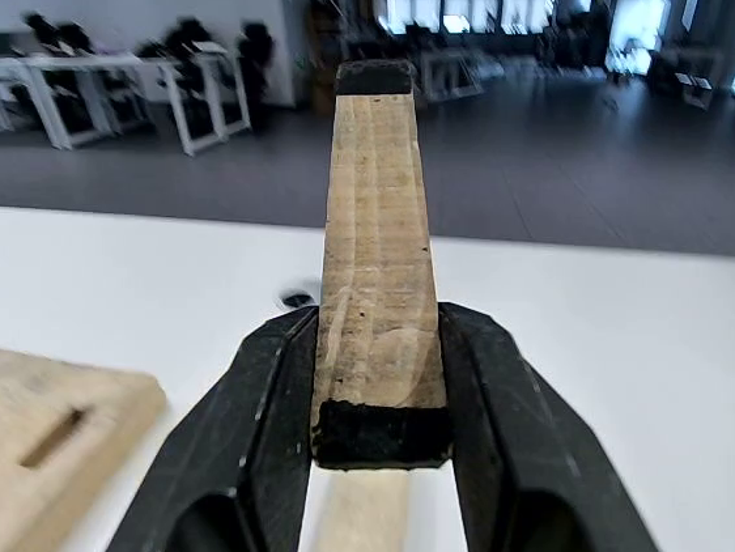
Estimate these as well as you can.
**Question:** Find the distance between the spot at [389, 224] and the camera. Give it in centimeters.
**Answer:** Close to 12.0cm.

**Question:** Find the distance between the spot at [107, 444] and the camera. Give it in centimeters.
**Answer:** Close to 20.8cm.

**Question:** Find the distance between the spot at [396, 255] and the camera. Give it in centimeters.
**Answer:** Close to 11.2cm.

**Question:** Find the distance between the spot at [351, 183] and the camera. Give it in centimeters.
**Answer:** Close to 13.2cm.

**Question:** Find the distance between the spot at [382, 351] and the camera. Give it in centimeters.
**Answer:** Close to 9.2cm.

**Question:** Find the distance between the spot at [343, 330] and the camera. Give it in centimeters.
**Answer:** Close to 9.7cm.

